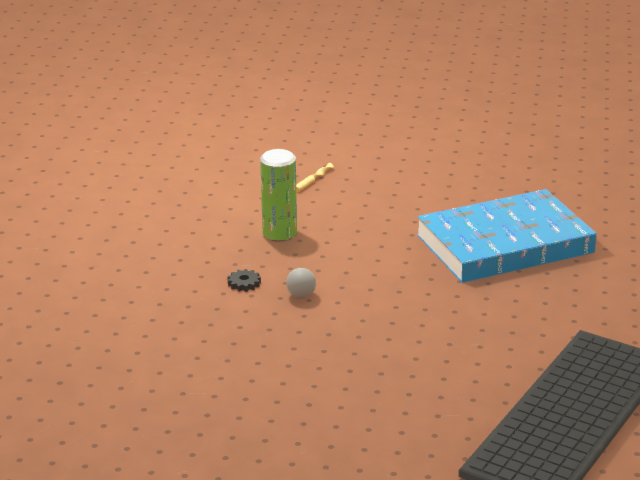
how far away is the keyboard at (563,415) from the camera in this shot
I need it in cm. No need to be exact. Use a full sentence.
Answer: The camera is separated from the keyboard at (563,415) by 201 centimetres.
How far does the book at (505,235) lie from the point of view of this shot? I need it in cm. No need to be exact. Use a full sentence.
Answer: Measured from the camera, the book at (505,235) is 237 centimetres away.
Give me the range from the camera to the ball at (301,282). I need it in cm. No need to be exact. Use a full sentence.
Answer: From the look of it, the ball at (301,282) is 226 centimetres from the camera.
How far apart are the keyboard at (563,415) and the book at (505,235) in real space, point to point? I need it in cm. No need to be exact. Use a full sentence.
Answer: The keyboard at (563,415) and the book at (505,235) are 43 centimetres apart.
Checking: how far is the point at (552,203) from my camera right now? I need it in cm. No need to be exact. Use a full sentence.
Answer: From the viewpoint of this photo, the point at (552,203) is 245 centimetres away.
Which would the camera see as farther away: the point at (414,77) or the point at (410,465)? Use a full sentence.
Answer: From the camera's viewpoint, the farther of the point at (414,77) and the point at (410,465) is the point at (414,77).
